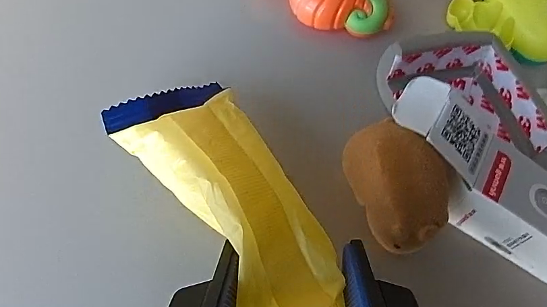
If a tape measure were stretched from the brown plush to the yellow-green toy, which way would it unroll in the image, right or left?
right
Which way, leftward or rightward in the camera's view, must the yellow-green toy be slid to knock into the brown plush?
leftward
